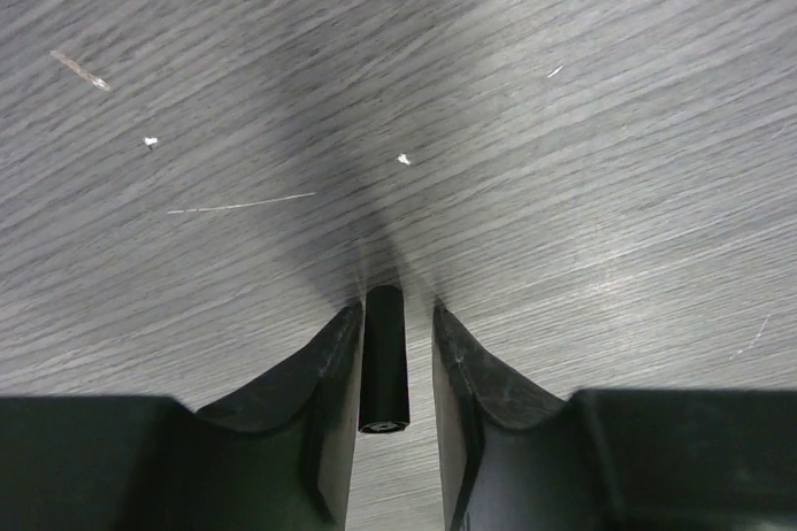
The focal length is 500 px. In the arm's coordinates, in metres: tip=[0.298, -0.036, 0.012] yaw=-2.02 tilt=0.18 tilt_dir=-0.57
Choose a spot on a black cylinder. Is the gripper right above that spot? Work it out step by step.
Black cylinder: pixel (384, 403)
Where the gripper would land: (395, 317)
Offset right in the image ≈ -0.003 m
Offset up in the image ≈ 0.005 m, ignoring height (the point only appears below the landing spot because of the viewpoint)
Image right, in the arm's axes = (cos(yaw), sin(yaw)) = (cos(-2.02), sin(-2.02)) = (-0.434, -0.901)
Image up, in the arm's axes = (-sin(yaw), cos(yaw)) = (0.901, -0.434)
Move = offset right × image right + offset up × image up = -0.003 × (-0.434, -0.901) + 0.005 × (0.901, -0.434) = (0.006, 0.001) m
Target = tip + move = (0.298, -0.036) + (0.006, 0.001) = (0.304, -0.035) m
Distance to move = √(0.006² + 0.001²) = 0.006 m
Lined up (within 0.02 m)? 0.006 < 0.02, so yes
